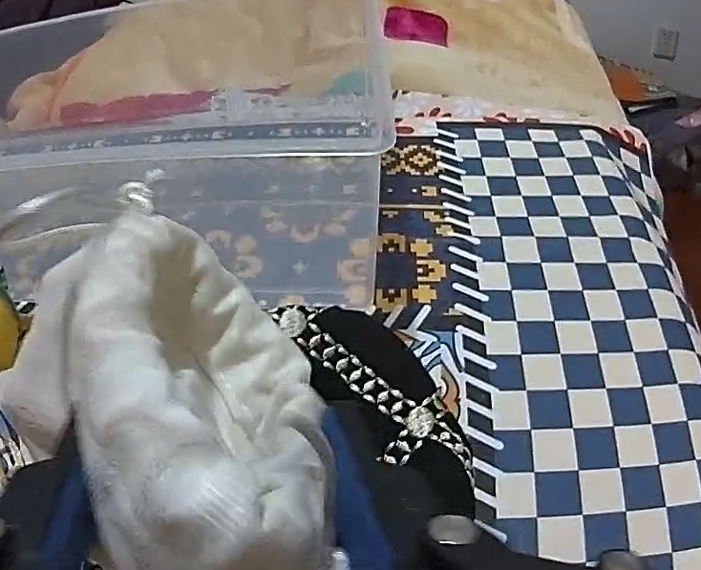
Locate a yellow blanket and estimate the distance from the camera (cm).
x=418, y=15, 72 centimetres
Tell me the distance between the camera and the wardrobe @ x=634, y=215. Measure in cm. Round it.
I don't see a wardrobe.
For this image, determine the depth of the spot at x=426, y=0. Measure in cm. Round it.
73 centimetres
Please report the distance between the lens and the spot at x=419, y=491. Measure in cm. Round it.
9 centimetres
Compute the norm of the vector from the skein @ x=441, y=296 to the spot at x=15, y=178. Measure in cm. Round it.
I can't see the skein here.
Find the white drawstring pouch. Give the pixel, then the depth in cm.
x=180, y=378, 10 centimetres
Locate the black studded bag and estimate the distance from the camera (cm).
x=380, y=397, 16 centimetres
